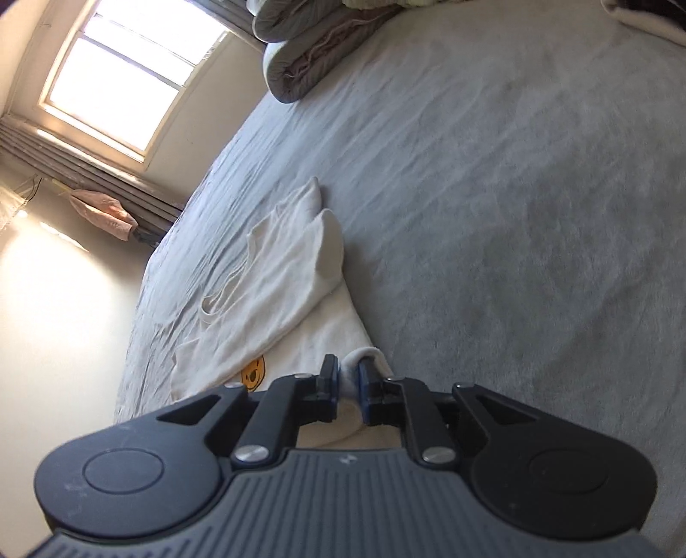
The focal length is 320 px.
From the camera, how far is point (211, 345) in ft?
1.21

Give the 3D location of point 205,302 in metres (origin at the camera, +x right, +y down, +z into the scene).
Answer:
(-0.222, 0.027, 0.471)

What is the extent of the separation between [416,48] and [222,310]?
42.5cm

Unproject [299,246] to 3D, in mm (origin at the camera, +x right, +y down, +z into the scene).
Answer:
(-40, -34, 276)

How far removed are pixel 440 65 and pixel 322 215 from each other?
0.700 ft

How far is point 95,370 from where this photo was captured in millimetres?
1490

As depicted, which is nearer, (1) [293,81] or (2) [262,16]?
(2) [262,16]

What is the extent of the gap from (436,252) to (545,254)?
0.07 metres

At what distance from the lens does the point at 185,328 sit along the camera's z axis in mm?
543

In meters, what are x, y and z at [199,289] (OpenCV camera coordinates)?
(-0.282, 0.007, 0.569)

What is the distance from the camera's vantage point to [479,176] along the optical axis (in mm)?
180

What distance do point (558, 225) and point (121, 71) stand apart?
2.92m

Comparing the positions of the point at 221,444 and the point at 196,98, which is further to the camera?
the point at 196,98

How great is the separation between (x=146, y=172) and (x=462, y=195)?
2786 mm

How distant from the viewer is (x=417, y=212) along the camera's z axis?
208mm

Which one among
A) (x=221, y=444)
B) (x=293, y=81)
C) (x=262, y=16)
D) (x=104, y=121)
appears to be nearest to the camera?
(x=221, y=444)

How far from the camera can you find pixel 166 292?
867 mm

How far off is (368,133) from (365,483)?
0.34 metres

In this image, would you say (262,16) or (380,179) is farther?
(262,16)

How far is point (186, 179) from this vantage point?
230.3 cm

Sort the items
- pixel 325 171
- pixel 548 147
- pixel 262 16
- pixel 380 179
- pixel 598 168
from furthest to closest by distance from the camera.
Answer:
pixel 262 16 > pixel 325 171 > pixel 380 179 > pixel 548 147 > pixel 598 168

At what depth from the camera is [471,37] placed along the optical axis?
0.807 ft

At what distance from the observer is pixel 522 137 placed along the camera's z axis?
0.16 m
